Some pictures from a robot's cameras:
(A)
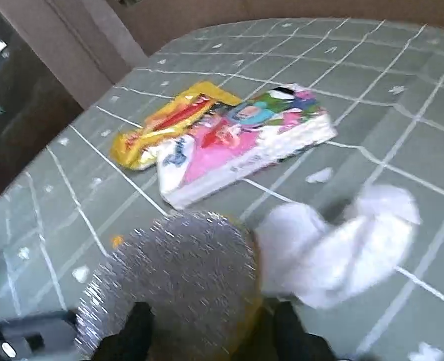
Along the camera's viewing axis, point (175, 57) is 447mm out.
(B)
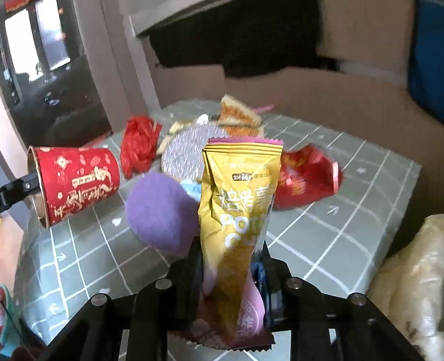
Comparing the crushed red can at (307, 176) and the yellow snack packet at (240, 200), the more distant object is the crushed red can.
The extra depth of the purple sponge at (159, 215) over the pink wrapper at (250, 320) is 114mm.
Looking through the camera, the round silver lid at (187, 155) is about 304mm away.
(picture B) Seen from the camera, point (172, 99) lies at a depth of 817mm.
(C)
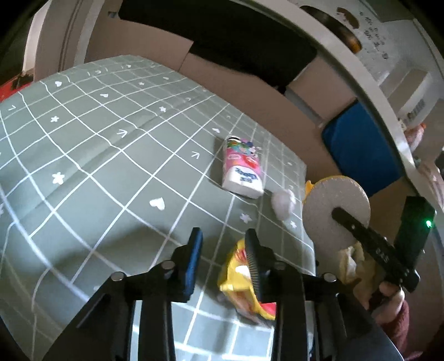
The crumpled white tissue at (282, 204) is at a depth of 248mm.
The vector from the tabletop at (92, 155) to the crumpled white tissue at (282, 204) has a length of 259mm.
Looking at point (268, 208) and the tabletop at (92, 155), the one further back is point (268, 208).
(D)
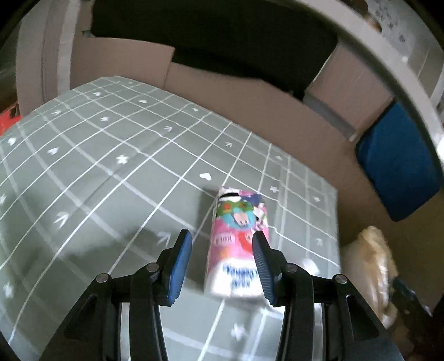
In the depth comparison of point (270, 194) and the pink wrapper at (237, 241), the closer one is the pink wrapper at (237, 241).
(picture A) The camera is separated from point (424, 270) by 103mm.
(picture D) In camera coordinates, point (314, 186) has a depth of 322mm.
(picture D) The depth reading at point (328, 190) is 343mm.
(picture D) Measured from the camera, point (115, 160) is 174mm away.
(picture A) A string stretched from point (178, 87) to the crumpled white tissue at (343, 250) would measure 280mm.
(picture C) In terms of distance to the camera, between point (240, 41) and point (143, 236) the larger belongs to point (240, 41).
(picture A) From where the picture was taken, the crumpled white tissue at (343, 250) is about 123mm away.
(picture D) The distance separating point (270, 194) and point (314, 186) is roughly 141mm.
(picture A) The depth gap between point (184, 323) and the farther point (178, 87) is 233mm.
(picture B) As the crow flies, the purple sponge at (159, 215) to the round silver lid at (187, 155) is 134mm.
